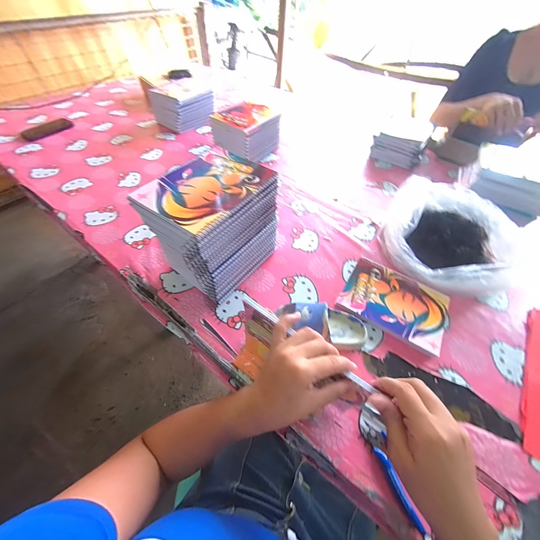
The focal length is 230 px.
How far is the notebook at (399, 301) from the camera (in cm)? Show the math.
Edge pixels: (347, 281), (446, 329)
Physical span: about 23.3 cm
Span in pixels = sqrt((446 - 347)^2 + (329 - 281)^2) = 110 px
Distance from the camera = focal length * physical span / span in pixels = 230 * 23.3 / 110 = 48.7 cm
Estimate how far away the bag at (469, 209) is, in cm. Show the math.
Edge pixels: (387, 208), (518, 269)
Physical span: about 32.5 cm
Span in pixels = sqrt((518 - 387)^2 + (269 - 208)^2) = 145 px
Distance from the camera = focal length * physical span / span in pixels = 230 * 32.5 / 145 = 51.6 cm
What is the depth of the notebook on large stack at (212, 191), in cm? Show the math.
Edge pixels: (145, 222), (274, 171)
Physical span: about 22.9 cm
Span in pixels = sqrt((274 - 145)^2 + (222 - 171)^2) = 139 px
Distance from the camera = focal length * physical span / span in pixels = 230 * 22.9 / 139 = 37.9 cm
